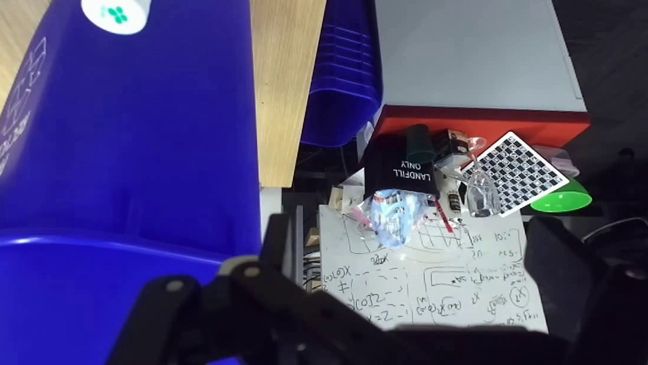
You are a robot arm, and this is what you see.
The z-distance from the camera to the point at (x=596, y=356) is 7.6 cm.
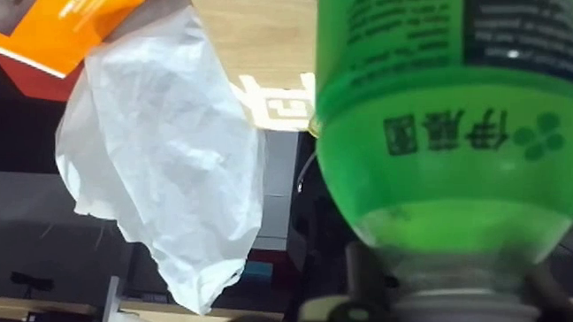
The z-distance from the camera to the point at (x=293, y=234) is 224.8 cm.
